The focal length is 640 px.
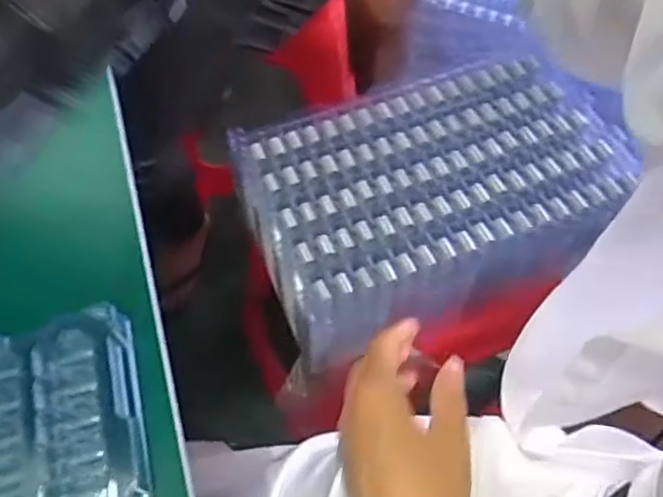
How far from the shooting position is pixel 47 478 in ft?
1.115

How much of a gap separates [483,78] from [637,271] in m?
0.415

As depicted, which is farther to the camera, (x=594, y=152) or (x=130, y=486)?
(x=594, y=152)

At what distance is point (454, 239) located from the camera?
594mm

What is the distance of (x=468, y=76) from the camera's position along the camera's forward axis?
2.283 feet

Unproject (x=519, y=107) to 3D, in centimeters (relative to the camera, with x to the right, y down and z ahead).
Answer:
(19.7, -14.8, 67.7)

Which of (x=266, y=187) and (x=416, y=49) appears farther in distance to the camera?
(x=416, y=49)

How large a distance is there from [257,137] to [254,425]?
61.8 centimetres

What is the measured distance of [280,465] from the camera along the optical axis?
0.589 m

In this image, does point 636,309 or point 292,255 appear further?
point 292,255

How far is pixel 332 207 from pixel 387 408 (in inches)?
12.28

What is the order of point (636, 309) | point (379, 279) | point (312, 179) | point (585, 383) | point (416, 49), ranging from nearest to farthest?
point (636, 309) → point (585, 383) → point (379, 279) → point (312, 179) → point (416, 49)

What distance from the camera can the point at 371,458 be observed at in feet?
1.011

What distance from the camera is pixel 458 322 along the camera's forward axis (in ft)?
2.183

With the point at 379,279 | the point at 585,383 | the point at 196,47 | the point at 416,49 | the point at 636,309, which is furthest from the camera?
the point at 416,49

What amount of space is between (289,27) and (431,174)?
13.86 inches

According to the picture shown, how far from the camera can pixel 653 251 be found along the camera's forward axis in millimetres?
316

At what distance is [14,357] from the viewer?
370mm

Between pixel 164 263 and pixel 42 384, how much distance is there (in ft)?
2.591

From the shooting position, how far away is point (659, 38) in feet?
0.879

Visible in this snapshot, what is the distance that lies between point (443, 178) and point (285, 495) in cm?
32.9

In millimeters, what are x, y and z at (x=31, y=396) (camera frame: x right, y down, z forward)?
(-171, 84, 357)

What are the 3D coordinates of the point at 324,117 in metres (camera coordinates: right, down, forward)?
(-0.008, -0.137, 0.665)
